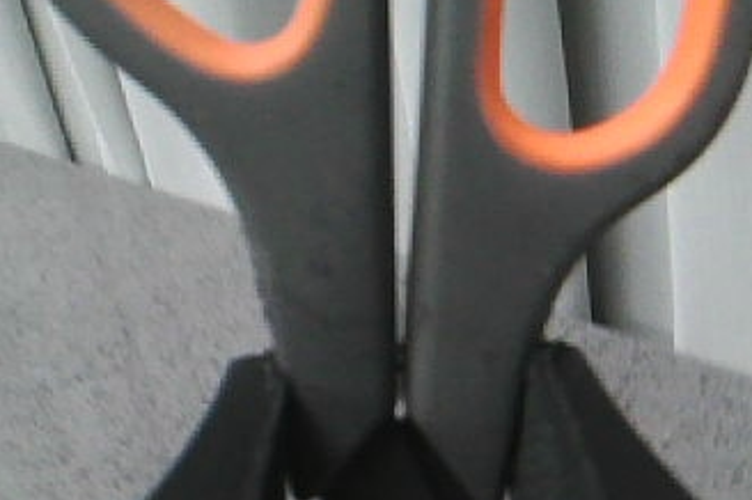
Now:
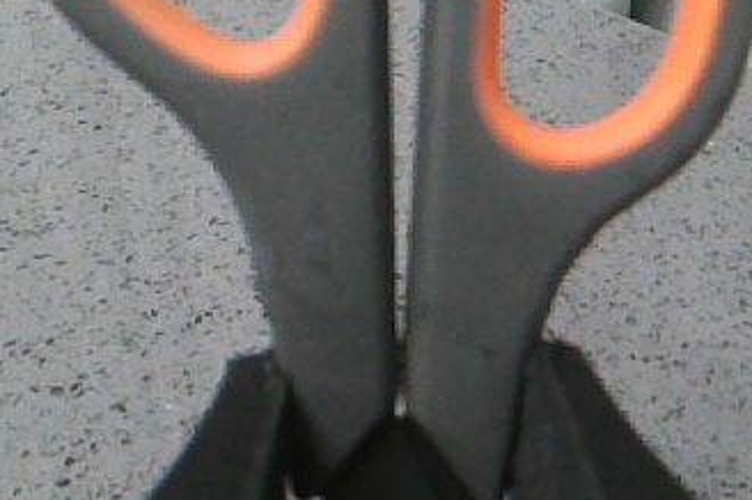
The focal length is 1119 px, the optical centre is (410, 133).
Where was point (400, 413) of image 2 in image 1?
moved
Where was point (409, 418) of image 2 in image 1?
moved
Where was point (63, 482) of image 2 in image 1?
out of view
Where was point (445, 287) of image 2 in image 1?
moved
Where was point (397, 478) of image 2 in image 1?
moved
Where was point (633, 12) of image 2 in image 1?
[593, 311]
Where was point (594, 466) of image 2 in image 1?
on the gripper
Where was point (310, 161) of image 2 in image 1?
moved
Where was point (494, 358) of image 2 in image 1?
moved
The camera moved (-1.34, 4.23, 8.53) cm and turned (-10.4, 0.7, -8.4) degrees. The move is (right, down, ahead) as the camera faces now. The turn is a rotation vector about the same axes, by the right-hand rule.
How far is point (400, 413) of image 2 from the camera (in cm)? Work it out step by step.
In image 1: it moved, so can't triangulate
Estimated depth ≈ 11.4 cm
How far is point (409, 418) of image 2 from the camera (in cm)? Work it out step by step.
In image 1: it moved, so can't triangulate
Estimated depth ≈ 11.4 cm
